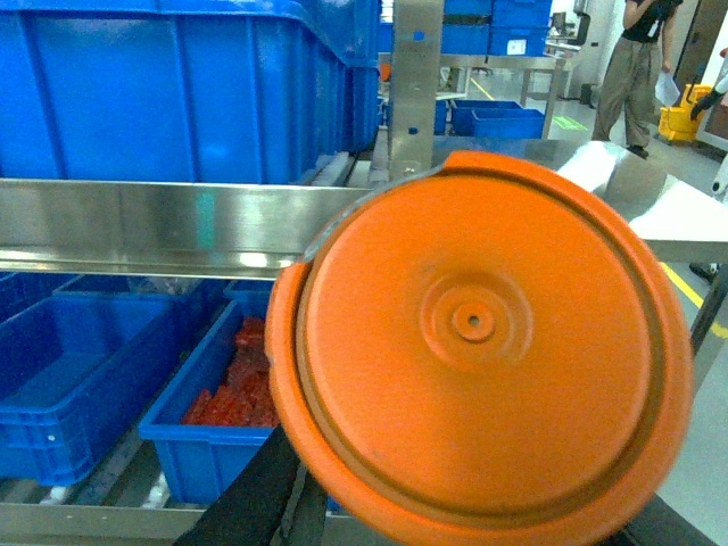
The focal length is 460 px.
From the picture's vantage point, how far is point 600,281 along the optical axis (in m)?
0.065

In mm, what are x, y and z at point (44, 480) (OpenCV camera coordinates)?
(-563, 339, 783)

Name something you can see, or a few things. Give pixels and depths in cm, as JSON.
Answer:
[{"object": "orange cap", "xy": [478, 342], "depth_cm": 6.7}]

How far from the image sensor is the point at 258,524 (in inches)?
2.40

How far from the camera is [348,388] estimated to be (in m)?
0.067

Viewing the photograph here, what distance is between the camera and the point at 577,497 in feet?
0.212

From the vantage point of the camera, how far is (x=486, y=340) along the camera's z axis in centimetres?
6.7

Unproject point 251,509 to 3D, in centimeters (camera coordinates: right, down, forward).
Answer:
(-1.7, 3.1, 6.3)

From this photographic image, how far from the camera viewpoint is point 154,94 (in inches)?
16.38

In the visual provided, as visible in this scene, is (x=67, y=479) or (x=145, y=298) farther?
(x=145, y=298)

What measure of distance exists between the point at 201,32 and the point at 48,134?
0.179 metres

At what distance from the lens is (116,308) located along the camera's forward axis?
1117 mm

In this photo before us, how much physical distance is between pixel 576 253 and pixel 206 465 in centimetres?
78.8

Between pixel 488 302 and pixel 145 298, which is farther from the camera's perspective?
pixel 145 298

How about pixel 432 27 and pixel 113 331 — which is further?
pixel 113 331

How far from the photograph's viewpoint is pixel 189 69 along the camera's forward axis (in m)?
0.408

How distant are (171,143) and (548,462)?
17.98 inches

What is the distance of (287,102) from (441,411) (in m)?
0.417
